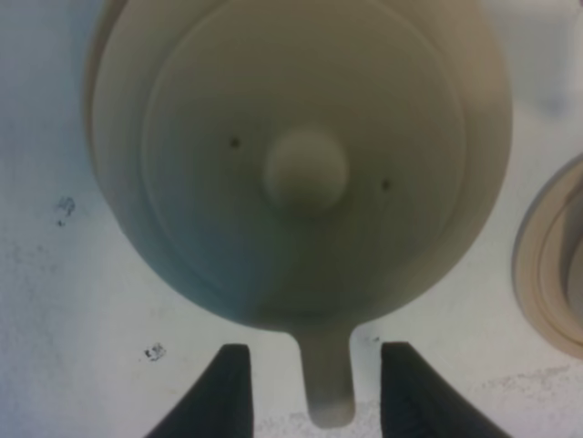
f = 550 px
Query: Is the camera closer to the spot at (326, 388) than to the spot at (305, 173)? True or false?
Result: false
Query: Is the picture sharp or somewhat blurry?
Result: Somewhat blurry
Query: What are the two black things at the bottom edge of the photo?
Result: Gripper fingers
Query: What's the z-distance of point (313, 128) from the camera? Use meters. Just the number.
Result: 0.09
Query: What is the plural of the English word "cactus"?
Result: Cacti or cactuses
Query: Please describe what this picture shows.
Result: A large round greyish-brown object with a central knob and a narrow handle-like part sits on a marked white surface, with two black gripper fingers on either side of that part and another round beige item at the right edge.
